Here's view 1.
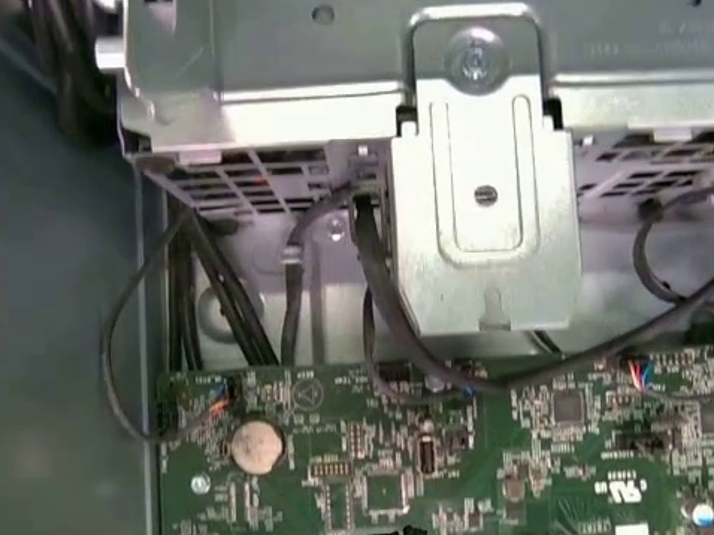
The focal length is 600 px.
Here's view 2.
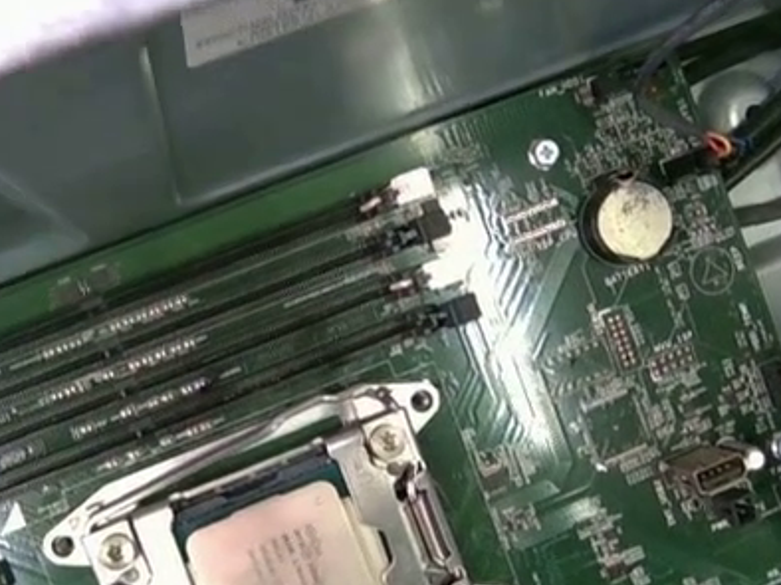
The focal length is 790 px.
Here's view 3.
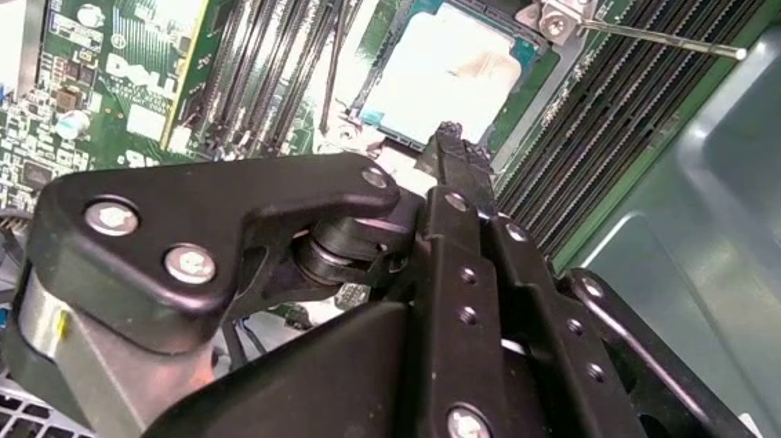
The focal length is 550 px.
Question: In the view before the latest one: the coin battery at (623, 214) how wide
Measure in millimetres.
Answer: approx. 23 millimetres

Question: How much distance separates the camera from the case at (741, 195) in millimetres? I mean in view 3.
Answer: approx. 173 millimetres

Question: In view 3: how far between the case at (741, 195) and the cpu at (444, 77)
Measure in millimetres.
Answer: approx. 104 millimetres

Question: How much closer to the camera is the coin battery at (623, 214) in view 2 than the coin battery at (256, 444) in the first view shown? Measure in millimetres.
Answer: 33 millimetres

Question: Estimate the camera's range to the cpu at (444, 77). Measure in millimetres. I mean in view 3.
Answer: approx. 191 millimetres

